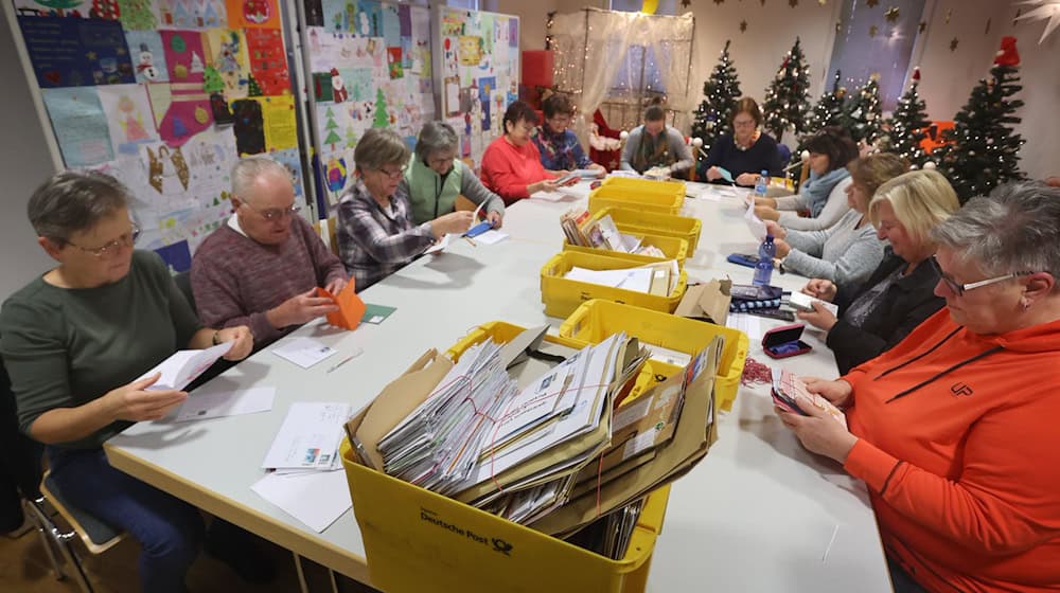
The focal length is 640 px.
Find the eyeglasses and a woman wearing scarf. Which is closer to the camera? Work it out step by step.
Eyeglasses: at (972, 284), depth ≈ 104.5 cm
Woman wearing scarf: at (817, 185), depth ≈ 270.9 cm
Comparison: 104.5 < 270.9
Closer to the camera: eyeglasses
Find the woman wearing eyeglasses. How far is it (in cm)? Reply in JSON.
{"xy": [893, 276], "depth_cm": 155.4}
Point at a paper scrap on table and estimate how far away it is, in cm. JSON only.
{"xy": [225, 403], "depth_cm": 124.4}
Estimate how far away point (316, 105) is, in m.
2.70
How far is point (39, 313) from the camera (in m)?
1.17
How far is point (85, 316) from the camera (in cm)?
122.1
